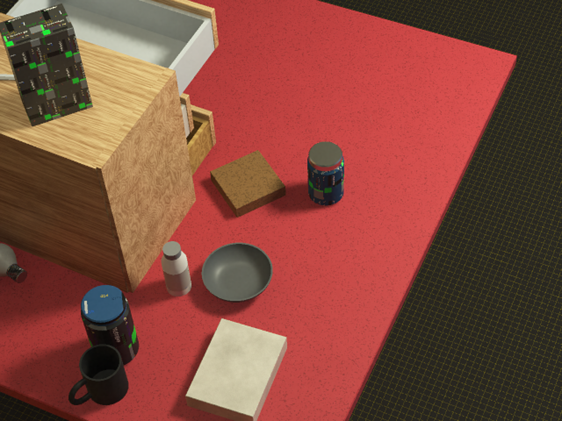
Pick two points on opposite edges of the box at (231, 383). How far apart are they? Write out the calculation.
Real size ~ 15.8 cm
Endpoints: (218, 415), (254, 328)
Apparent size = sqrt((254 - 218)**2 + (415 - 328)**2) = 94 px
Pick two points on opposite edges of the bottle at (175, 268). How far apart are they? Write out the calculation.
Real size ~ 4.0 cm
Endpoints: (163, 271), (187, 266)
Apparent size = sqrt((187 - 163)**2 + (271 - 266)**2) = 25 px
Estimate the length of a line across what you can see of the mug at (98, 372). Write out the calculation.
Real size ~ 9.6 cm
Endpoints: (98, 345), (98, 403)
Apparent size = 403 - 345 = 58 px
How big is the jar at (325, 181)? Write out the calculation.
Real size ~ 11.9 cm
Endpoints: (325, 141), (325, 204)
Apparent size = 204 - 141 = 63 px
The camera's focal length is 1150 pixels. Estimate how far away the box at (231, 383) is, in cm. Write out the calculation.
Distance from the camera = focal length * real size / apparent size = 1150 * 15.8 / 94 = 193.3 cm
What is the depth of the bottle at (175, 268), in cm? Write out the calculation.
Distance from the camera = focal length * real size / apparent size = 1150 * 4.0 / 25 = 184.0 cm
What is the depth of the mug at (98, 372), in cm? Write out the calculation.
Distance from the camera = focal length * real size / apparent size = 1150 * 9.6 / 58 = 190.3 cm
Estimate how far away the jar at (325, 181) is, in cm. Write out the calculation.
Distance from the camera = focal length * real size / apparent size = 1150 * 11.9 / 63 = 217.2 cm
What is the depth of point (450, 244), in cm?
276.9
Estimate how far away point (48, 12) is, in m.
1.691
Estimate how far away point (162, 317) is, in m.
1.950
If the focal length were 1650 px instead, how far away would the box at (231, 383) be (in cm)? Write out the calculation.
Distance from the camera = focal length * real size / apparent size = 1650 * 15.8 / 94 = 277.3 cm
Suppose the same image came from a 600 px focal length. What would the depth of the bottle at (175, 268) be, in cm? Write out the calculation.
Distance from the camera = focal length * real size / apparent size = 600 * 4.0 / 25 = 96.0 cm
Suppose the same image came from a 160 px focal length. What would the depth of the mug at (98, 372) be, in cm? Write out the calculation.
Distance from the camera = focal length * real size / apparent size = 160 * 9.6 / 58 = 26.5 cm
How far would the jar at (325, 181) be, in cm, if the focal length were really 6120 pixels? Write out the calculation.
Distance from the camera = focal length * real size / apparent size = 6120 * 11.9 / 63 = 1156.0 cm
